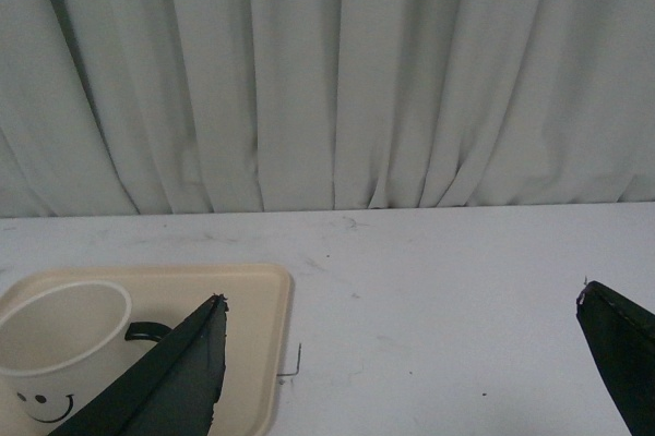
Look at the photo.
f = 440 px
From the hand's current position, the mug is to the left.
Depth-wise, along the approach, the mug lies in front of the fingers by 11.0 cm.
